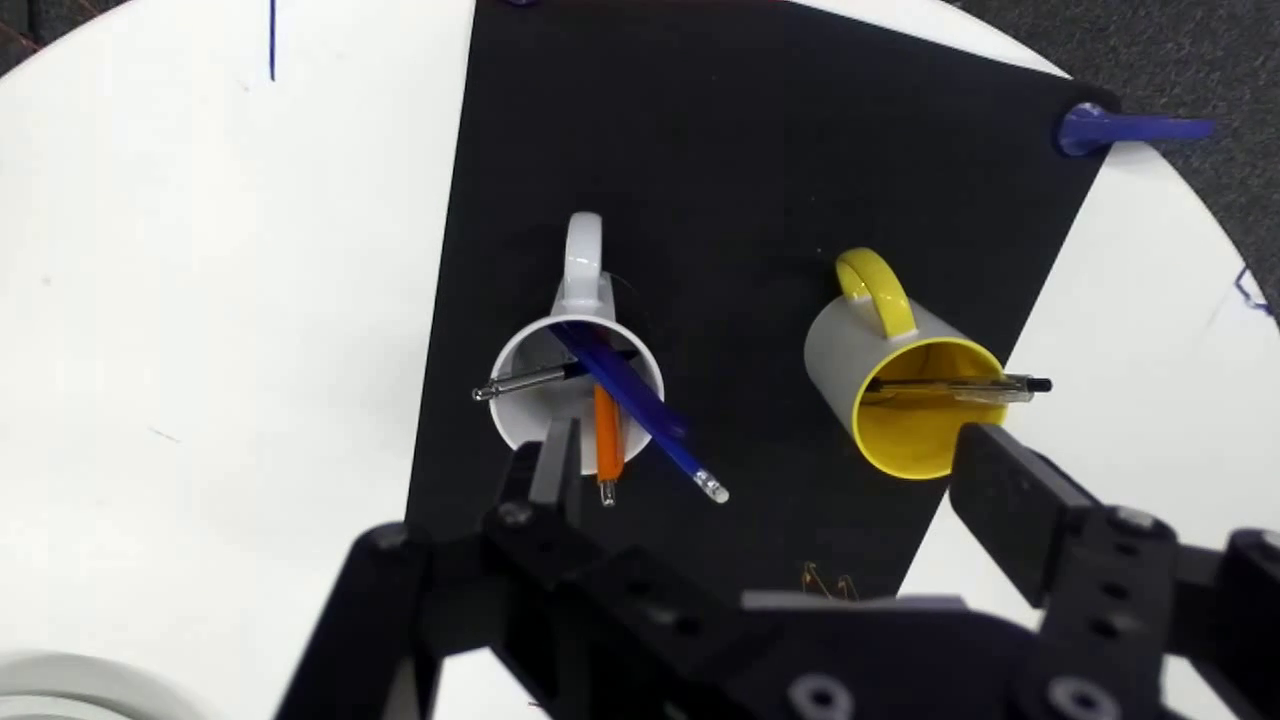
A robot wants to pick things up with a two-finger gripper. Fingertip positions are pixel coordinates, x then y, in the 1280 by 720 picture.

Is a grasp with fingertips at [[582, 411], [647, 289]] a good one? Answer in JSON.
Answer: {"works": true}

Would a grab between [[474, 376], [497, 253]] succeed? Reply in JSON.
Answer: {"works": false, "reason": "off_balance"}

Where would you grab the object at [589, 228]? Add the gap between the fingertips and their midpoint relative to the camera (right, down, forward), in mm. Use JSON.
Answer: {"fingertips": [[596, 407], [634, 293]], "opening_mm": 66, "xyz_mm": [-8, -4, 354]}

